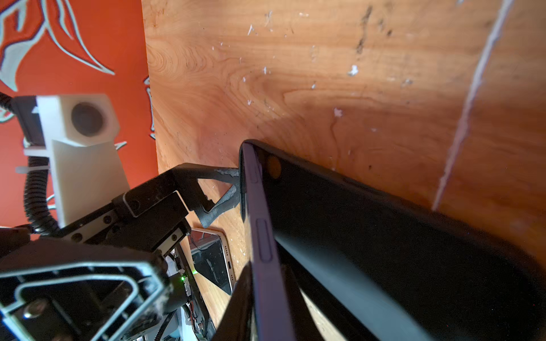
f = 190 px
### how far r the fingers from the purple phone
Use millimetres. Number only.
44

